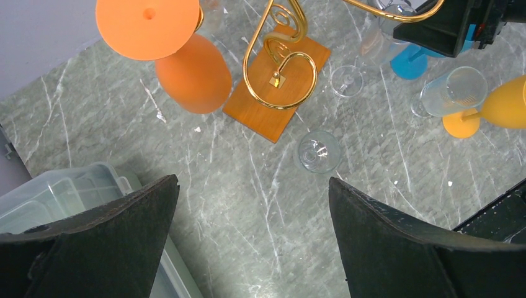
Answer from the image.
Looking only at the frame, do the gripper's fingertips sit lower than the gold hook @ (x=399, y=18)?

Yes.

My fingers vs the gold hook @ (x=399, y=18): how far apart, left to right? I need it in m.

Just about 0.106 metres to the right.

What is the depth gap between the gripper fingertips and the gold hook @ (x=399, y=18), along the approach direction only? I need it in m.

Around 0.119 metres to go.

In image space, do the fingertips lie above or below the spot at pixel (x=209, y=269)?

The fingertips appear above the spot at pixel (x=209, y=269) in the frame.

